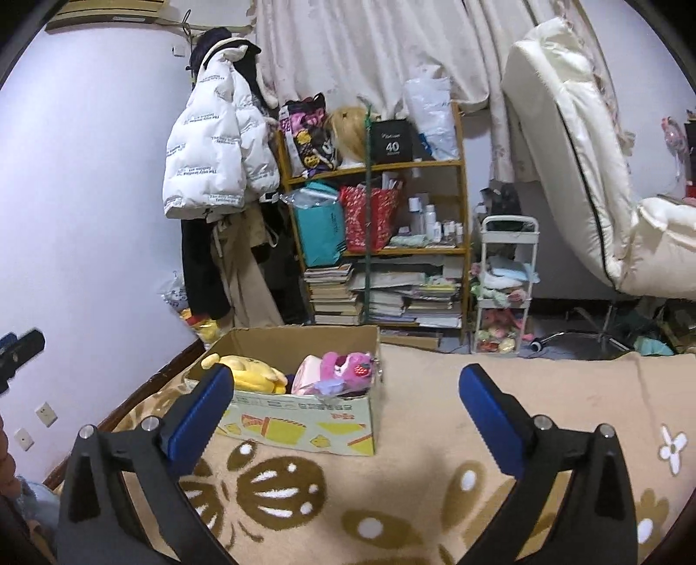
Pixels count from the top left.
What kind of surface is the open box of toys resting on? A bed or blanket-covered surface
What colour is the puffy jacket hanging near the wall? White
How far do you reckon the beige patterned blanket at (435,412) is from the surface at (168,223)? No need to be exact. Don't use digits. one thousand three hundred forty millimetres
The beige patterned blanket at (435,412) further away than the cardboard box at (304,424)? Yes or no? yes
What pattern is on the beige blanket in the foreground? It has large brown flower or butterfly-like shapes with white markings.
Compute the depth of the white cart at (504,286) in camera coordinates. No need to be exact. Don't use digits. eight hundred four millimetres
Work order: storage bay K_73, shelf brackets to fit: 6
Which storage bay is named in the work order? K_73
